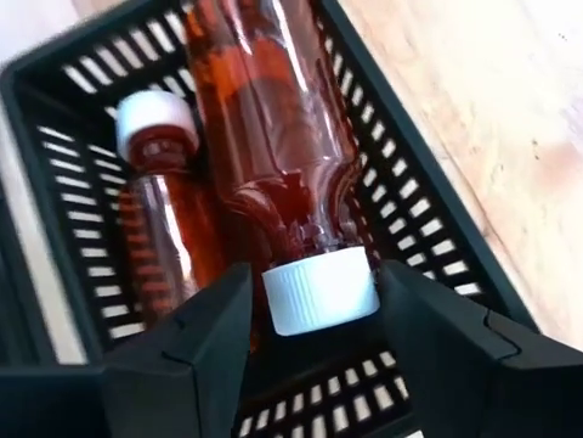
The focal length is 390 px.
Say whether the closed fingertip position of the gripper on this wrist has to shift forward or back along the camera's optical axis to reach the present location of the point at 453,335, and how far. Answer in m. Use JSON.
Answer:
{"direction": "back", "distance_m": 0.037}

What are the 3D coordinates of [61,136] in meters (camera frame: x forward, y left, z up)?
(0.144, 0.084, 0.030)

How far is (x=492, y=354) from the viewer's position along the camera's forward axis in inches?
2.44

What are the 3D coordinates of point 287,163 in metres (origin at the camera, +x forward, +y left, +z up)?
(0.106, 0.001, 0.015)

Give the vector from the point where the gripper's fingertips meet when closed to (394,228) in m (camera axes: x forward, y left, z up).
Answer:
(0.036, -0.028, 0.015)

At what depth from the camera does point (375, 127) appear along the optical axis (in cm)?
12.9

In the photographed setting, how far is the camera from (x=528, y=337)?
0.067 m

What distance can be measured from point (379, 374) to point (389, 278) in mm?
55

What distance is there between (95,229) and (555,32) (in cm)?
21.0

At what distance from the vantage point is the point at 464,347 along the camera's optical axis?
0.227 feet

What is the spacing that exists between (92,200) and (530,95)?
0.186 m

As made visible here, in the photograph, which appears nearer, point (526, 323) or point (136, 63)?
point (526, 323)

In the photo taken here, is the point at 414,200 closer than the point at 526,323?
No

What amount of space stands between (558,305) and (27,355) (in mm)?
227

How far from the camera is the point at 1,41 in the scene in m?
0.203

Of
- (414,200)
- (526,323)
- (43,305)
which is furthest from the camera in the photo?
(43,305)

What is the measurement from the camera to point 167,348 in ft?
0.205

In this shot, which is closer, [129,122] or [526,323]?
[526,323]

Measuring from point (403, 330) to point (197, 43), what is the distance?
0.100 metres

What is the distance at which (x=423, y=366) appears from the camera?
0.085 metres

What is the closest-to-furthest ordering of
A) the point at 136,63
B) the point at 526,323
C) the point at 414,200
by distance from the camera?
the point at 526,323, the point at 414,200, the point at 136,63

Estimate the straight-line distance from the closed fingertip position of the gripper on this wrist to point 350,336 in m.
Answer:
0.061

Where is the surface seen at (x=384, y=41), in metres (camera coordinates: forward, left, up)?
(0.183, -0.043, 0.082)

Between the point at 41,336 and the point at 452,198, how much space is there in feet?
0.587

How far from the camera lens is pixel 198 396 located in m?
0.061

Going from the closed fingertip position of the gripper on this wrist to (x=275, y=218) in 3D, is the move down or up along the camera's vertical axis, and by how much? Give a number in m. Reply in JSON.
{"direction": "up", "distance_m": 0.019}

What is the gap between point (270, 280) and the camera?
0.101m
